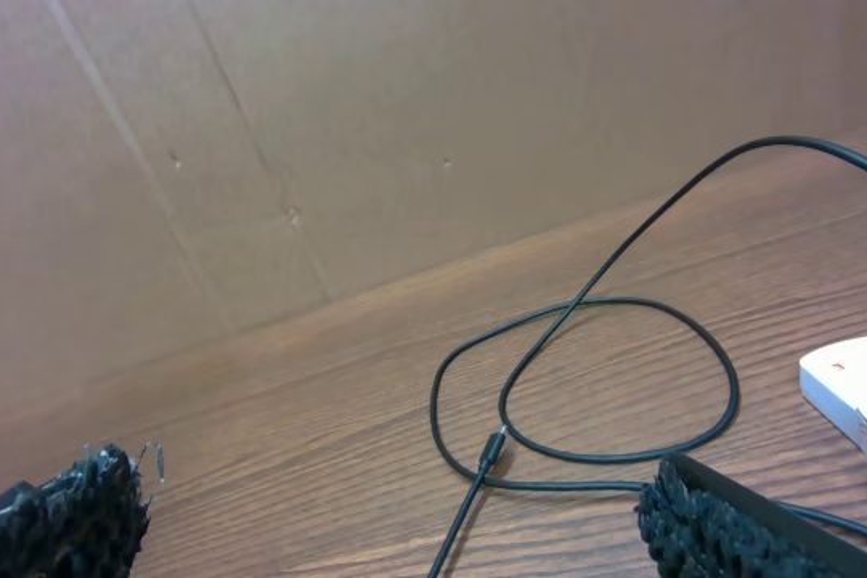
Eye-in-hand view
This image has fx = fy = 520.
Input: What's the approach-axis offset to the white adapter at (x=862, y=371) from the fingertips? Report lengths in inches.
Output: 6.1 in
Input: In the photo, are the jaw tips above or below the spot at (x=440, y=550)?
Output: above
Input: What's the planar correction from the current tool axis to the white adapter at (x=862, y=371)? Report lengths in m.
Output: right 0.237 m and down 0.080 m
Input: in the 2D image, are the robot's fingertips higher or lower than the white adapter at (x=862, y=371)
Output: lower
